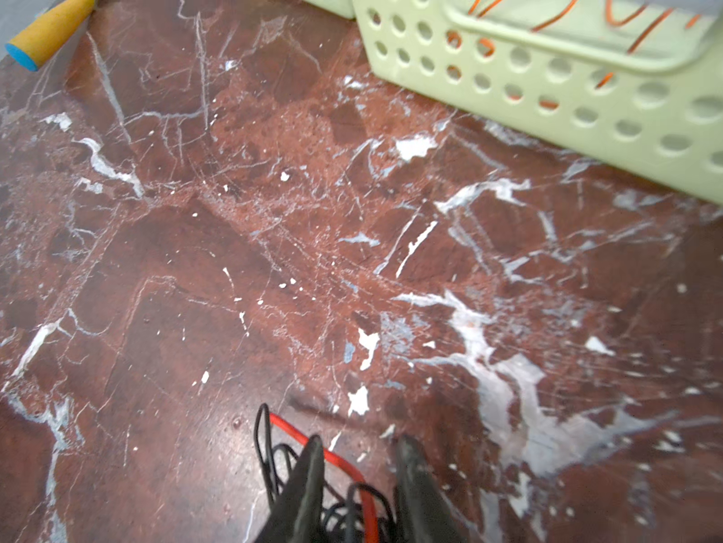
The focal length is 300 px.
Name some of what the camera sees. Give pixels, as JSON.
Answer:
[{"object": "red cable", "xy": [297, 435]}, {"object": "black cable", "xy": [256, 437]}]

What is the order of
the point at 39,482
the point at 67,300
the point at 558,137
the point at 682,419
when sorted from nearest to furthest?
1. the point at 682,419
2. the point at 558,137
3. the point at 39,482
4. the point at 67,300

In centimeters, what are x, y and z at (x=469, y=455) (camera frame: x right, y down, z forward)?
(4.1, 6.5, 11.6)

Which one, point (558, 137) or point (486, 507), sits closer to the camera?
point (486, 507)

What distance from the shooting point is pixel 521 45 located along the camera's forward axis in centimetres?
11.5

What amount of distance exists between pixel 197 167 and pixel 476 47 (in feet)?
0.599

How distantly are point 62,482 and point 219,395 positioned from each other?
0.102 metres

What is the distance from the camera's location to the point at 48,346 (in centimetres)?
19.4

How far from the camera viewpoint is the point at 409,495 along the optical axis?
6.9 cm

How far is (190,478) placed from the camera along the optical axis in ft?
0.465

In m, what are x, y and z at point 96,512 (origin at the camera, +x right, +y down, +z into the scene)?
(-0.132, 0.112, 0.149)

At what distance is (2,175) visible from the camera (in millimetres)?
282

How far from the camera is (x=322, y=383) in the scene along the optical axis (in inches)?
5.50

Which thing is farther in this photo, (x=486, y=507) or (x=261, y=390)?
(x=261, y=390)

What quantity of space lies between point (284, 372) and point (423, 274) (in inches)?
3.13

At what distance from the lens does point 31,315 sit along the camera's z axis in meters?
0.209

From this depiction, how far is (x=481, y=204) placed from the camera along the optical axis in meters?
0.147

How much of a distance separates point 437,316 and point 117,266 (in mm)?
208
